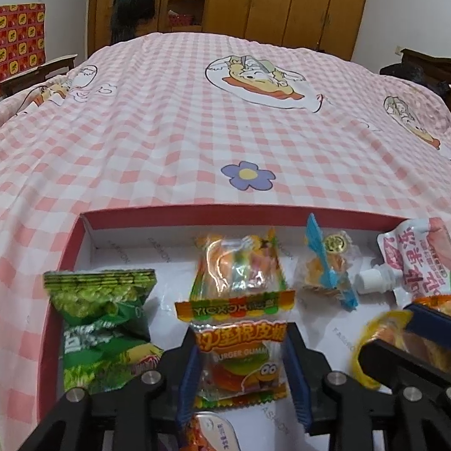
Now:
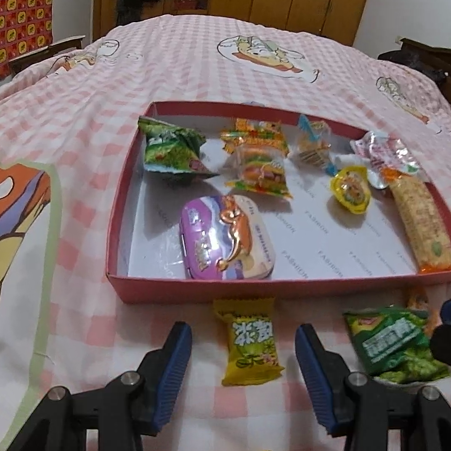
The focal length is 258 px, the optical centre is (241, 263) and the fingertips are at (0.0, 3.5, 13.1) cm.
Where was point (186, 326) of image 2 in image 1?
out of view
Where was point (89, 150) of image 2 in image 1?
[14, 290]
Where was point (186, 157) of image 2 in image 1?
[123, 368]
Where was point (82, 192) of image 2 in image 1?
[11, 374]
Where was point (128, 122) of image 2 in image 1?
[65, 225]
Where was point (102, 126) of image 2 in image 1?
[34, 234]
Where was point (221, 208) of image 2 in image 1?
[181, 442]
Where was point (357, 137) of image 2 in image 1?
[386, 229]
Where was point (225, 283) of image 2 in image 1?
out of view
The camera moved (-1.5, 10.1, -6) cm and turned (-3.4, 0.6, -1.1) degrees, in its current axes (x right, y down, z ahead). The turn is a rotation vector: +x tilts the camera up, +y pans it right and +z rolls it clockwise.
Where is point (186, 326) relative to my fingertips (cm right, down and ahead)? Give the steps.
Match in image 1: out of view, so can't triangulate
Depth by eye ≈ 11.1 cm
Right of the camera ≈ -2.5 cm
Down from the camera ≈ 2.8 cm
Offset = (right, down, depth) - fingertips = (-2.5, 2.8, 11.1) - (0.0, 3.5, 13.1) = (-2.5, -0.7, -2.0) cm
Between the fingers? maybe
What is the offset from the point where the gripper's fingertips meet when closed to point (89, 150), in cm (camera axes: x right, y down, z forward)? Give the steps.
Match in image 1: (14, 290)
Lens distortion: too large to triangulate
Depth by eye ≈ 17.1 cm
Right of the camera ≈ -12.5 cm
Down from the camera ≈ -9.3 cm
Offset = (right, down, depth) - fingertips = (-12.5, -9.3, 17.1) - (0.0, 3.5, 13.1) = (-12.5, -12.8, 4.0) cm
Between the fingers? no
